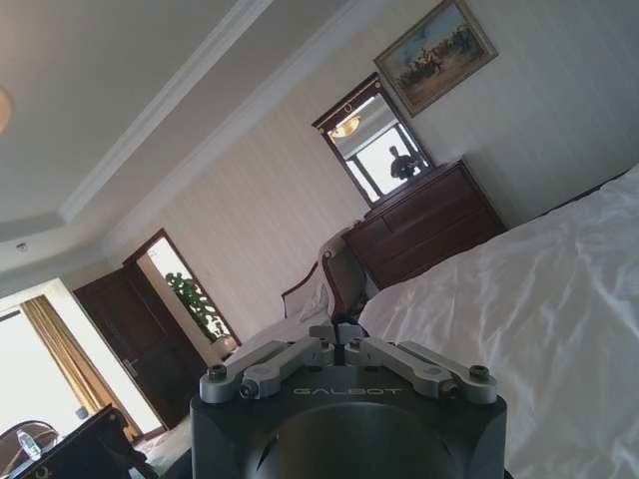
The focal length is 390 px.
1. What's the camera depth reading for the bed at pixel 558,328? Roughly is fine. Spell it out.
eighty centimetres
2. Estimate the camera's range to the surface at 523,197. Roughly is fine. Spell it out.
three hundred twenty-four centimetres
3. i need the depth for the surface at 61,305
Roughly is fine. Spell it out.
four hundred fifty-one centimetres
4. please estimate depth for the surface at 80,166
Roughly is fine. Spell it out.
three hundred thirty centimetres
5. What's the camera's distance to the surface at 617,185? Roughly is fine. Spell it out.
one hundred thirty-five centimetres
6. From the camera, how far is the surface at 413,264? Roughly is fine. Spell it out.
three hundred twenty-five centimetres
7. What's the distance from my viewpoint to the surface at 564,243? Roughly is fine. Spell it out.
one hundred eighteen centimetres
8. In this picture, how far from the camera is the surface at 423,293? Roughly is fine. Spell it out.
one hundred forty-eight centimetres
